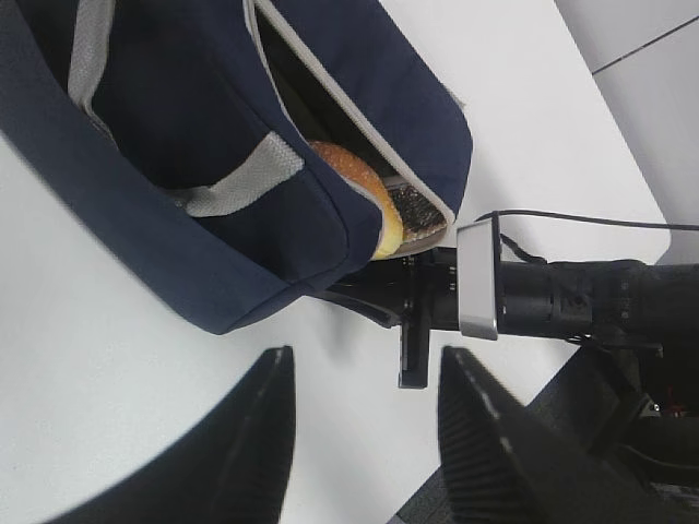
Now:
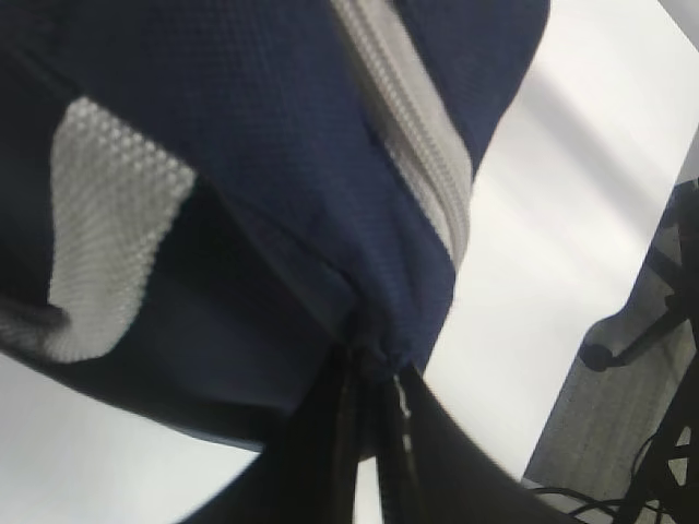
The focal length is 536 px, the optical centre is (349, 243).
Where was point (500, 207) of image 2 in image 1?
hidden
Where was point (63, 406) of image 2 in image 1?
[83, 336]
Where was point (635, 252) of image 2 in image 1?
[545, 359]
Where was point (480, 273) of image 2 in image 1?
hidden
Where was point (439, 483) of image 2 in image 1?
on the gripper
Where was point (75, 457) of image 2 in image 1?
[80, 372]
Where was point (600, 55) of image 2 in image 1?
[565, 196]
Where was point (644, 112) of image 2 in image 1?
[592, 251]
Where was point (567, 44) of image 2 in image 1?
[539, 181]
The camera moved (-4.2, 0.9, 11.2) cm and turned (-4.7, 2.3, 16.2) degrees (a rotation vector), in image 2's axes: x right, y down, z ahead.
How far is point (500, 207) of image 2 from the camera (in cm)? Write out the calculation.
In image 1: hidden, so can't triangulate
Depth by eye ≈ 38.7 cm
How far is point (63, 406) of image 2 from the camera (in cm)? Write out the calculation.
In image 1: (83, 336)
Lens distortion: small
Without the rotation = (83, 336) rotated by (4.7, -2.3, -16.2) degrees = (91, 367)
Parallax in y = 367 - 406 = -39 px
Pixels from centre = 367 - 243 = 124 px
Depth = (focal length × move down - pixels from centre × move ahead) / parallax = (536 × 0.9 - 124 × 11.2) / (-39) = (482.4 - 1388.8) / (-39) = -906.4 / (-39) = 23.2 cm
